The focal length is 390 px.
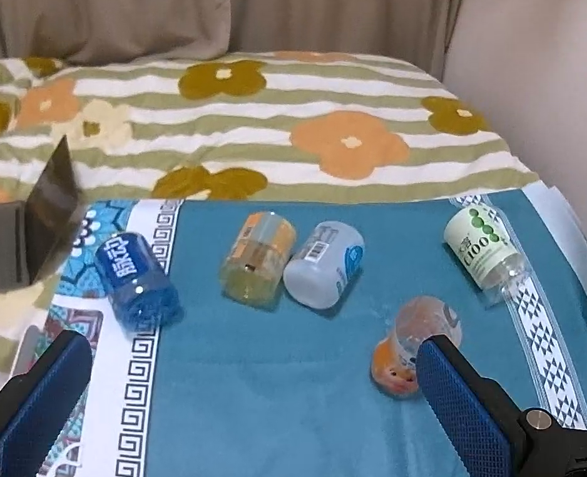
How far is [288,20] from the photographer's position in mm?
1288

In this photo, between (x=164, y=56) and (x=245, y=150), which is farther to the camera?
(x=164, y=56)

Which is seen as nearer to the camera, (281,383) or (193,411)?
(193,411)

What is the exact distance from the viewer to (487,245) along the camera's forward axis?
0.387 meters

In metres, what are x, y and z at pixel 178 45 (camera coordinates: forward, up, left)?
(1.214, 0.692, 0.399)

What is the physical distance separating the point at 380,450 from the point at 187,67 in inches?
45.41

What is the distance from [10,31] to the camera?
1.000m

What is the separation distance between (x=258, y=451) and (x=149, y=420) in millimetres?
97

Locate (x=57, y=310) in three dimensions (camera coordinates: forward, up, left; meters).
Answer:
(0.347, -0.078, 0.245)

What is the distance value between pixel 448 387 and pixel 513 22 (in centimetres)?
130.0

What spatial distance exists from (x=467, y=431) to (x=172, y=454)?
0.273m

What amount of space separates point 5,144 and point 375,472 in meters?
1.112

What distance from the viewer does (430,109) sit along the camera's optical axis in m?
1.048

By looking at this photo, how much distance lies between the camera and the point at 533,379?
336 millimetres

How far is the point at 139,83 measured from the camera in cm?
102.4

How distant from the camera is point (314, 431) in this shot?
0.301m

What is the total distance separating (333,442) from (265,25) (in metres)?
1.389

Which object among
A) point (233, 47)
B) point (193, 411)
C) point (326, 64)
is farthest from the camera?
point (233, 47)

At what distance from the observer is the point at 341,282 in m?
0.358

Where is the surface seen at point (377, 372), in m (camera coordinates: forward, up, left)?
(0.319, -0.117, -0.075)

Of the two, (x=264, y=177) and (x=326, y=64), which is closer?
(x=264, y=177)

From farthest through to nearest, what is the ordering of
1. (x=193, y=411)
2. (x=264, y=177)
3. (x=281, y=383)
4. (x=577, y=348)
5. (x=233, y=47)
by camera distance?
(x=233, y=47) > (x=264, y=177) > (x=577, y=348) > (x=281, y=383) > (x=193, y=411)

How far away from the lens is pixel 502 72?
1.063 meters
